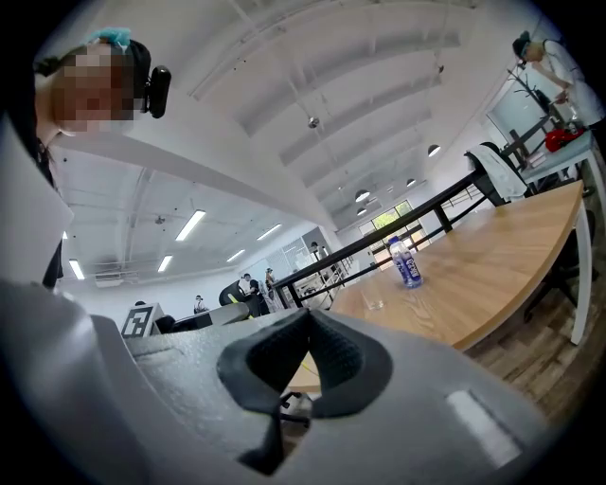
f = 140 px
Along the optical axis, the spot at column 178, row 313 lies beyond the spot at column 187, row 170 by 10.8 ft.
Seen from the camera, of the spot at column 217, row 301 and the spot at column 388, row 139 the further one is the spot at column 217, row 301.
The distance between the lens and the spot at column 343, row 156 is 14.8 ft.
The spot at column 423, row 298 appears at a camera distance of 1.2 ft.
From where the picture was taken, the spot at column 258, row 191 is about 6.2 ft away.
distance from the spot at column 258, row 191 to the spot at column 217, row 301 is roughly 21.1 ft
